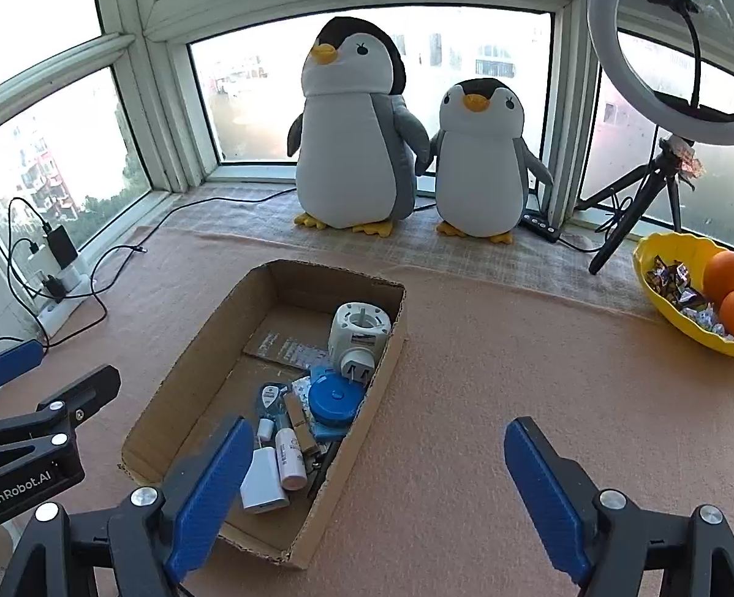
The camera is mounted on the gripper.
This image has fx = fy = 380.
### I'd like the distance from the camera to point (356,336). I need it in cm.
31.4

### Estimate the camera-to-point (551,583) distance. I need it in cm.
19.5

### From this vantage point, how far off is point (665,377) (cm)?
30.3

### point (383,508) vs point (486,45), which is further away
point (486,45)

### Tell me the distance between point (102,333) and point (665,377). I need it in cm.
70.2

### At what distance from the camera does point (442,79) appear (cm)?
47.0

